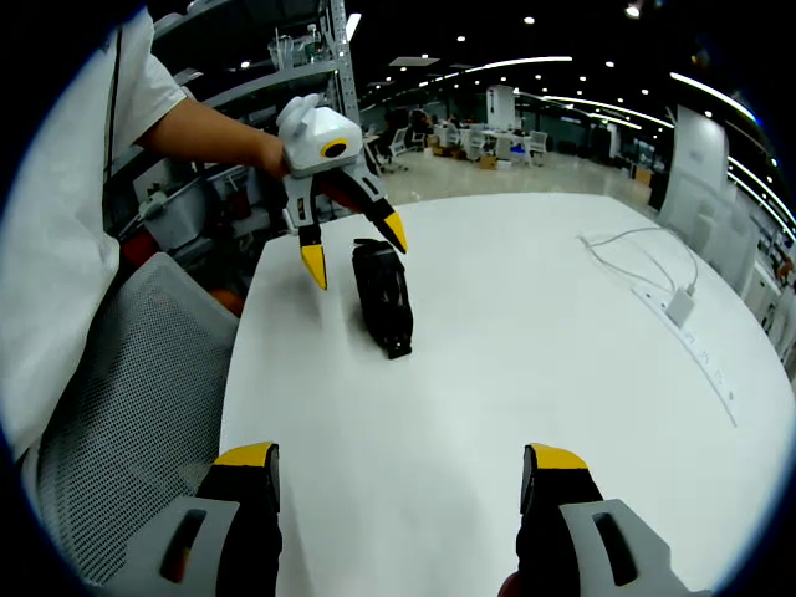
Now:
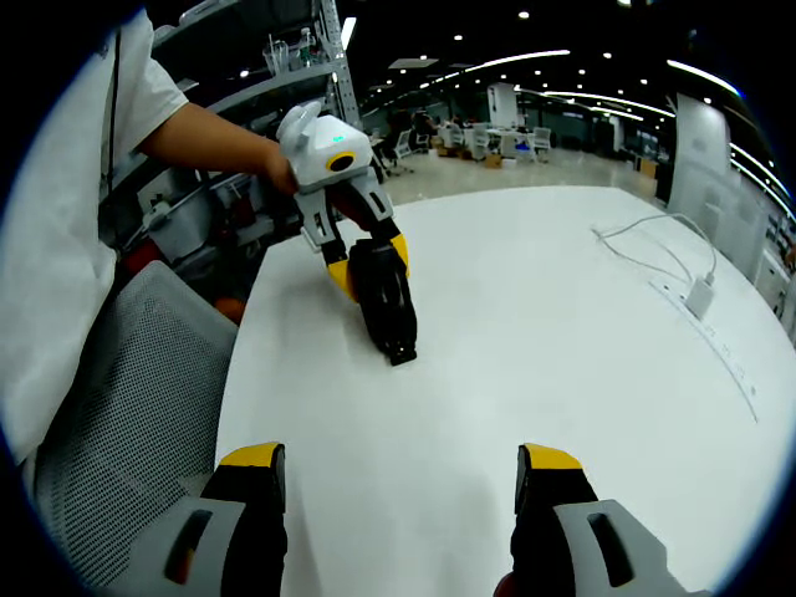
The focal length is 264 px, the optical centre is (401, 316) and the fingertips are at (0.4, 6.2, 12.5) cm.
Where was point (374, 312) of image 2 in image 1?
[374, 310]
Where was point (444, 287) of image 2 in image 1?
[439, 289]
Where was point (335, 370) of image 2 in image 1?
[332, 366]
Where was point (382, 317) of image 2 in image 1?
[381, 314]
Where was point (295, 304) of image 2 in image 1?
[293, 299]
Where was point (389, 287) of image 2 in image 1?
[391, 289]
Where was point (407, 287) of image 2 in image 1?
[405, 288]
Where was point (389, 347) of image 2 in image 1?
[388, 342]
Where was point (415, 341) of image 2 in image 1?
[411, 337]
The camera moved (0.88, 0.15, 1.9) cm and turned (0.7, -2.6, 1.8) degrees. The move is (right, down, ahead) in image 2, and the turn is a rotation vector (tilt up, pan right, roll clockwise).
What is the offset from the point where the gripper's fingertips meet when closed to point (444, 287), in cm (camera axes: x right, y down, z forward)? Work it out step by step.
Same point in image 1: (439, 289)
Lens distortion: small
With the camera's turn undone = (439, 289) rotated by (-0.7, 2.6, -1.8) degrees = (450, 291)
Shift in x = 450 − 444 = 6 px, too small to triangulate
Depth by eye ≈ 30.1 cm
Right of the camera = (x − centre x) × depth / focal length = (444 − 401) × 30.1 / 264 = 4.9 cm
Down from the camera = (y − centre y) × depth / focal length = (287 − 316) × 30.1 / 264 = -3.3 cm
Offset = (right, down, depth) − fingertips = (4.9, -3.3, 30.1) − (0.4, 6.2, 12.5) = (4.5, -9.5, 17.6) cm
Is that point where the fingertips would close? no
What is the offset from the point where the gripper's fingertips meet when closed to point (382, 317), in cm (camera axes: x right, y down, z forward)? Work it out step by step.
Same point in image 1: (381, 314)
Lens distortion: small
With the camera's turn undone = (381, 314) rotated by (-0.7, 2.6, -1.8) degrees = (393, 318)
Shift in x = 393 − 382 = 11 px
Pixels from centre = 393 − 401 = -8 px
Depth = (focal length × move right − pixels from centre × move ahead) / shift = (264 × 0.88 − (-8) × 1.9) / 11 = (232.32 − (-15.2)) / 11 = 247.52 / 11 = 22.5 cm
Right of the camera = (x − centre x) × depth / focal length = (382 − 401) × 22.5 / 264 = -1.6 cm
Down from the camera = (y − centre y) × depth / focal length = (317 − 316) × 22.5 / 264 = 0.1 cm
Offset = (right, down, depth) − fingertips = (-1.6, 0.1, 22.5) − (0.4, 6.2, 12.5) = (-2.0, -6.1, 10.0) cm
Is that point where the fingertips would close? no
